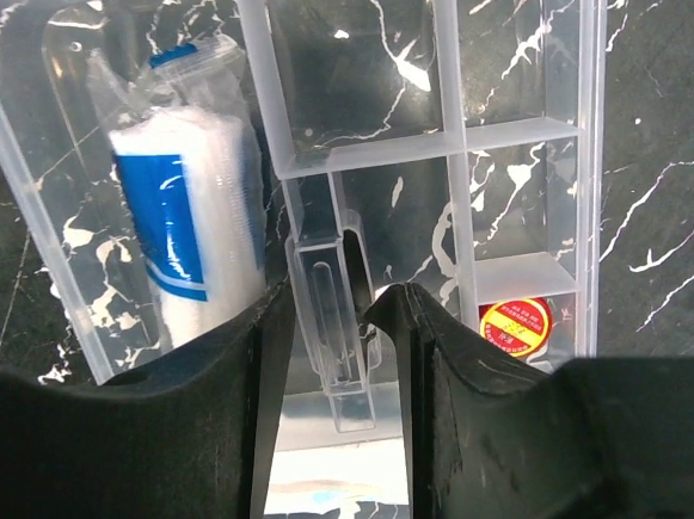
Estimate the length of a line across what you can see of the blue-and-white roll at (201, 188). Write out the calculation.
Real size ≈ 3.4 cm
Edge pixels: (125, 200), (261, 179)
Size in pixels = √((261 - 125)² + (200 - 179)²) = 138 px
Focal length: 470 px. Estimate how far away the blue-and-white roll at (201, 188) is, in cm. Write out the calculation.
Depth = focal length × real size / size in pixels = 470 × 3.4 / 138 = 11.6 cm
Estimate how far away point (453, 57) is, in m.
0.14
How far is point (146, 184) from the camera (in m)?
0.11
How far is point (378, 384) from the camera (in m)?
0.18
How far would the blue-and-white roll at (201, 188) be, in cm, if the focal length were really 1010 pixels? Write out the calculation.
Depth = focal length × real size / size in pixels = 1010 × 3.4 / 138 = 24.9 cm
